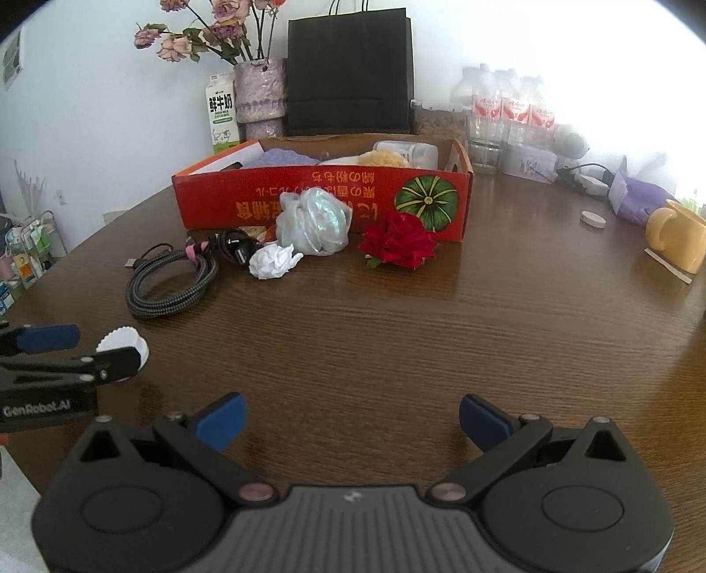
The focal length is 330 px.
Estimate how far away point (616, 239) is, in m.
0.334
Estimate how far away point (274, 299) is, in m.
0.243
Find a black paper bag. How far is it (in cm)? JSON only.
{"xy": [349, 64], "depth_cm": 50.0}
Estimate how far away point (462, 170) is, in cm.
29.8
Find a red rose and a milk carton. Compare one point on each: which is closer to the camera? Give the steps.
Red rose: pixel (400, 239), depth ≈ 25.4 cm
Milk carton: pixel (219, 92), depth ≈ 59.2 cm
Compare the depths: 25.4 < 59.2
Answer: red rose
